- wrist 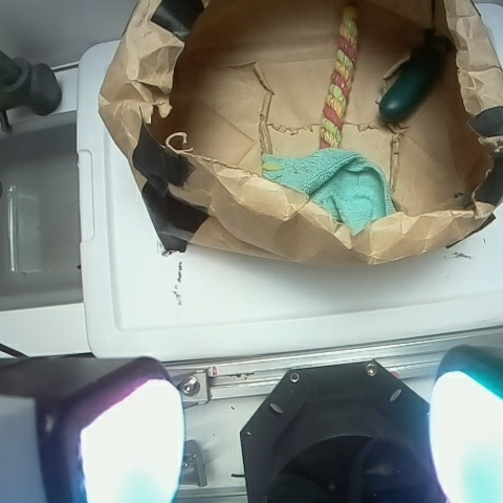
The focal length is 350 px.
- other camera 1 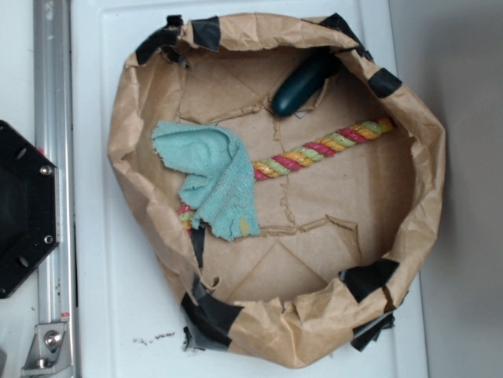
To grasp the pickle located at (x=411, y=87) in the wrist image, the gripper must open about 0.03 meters.
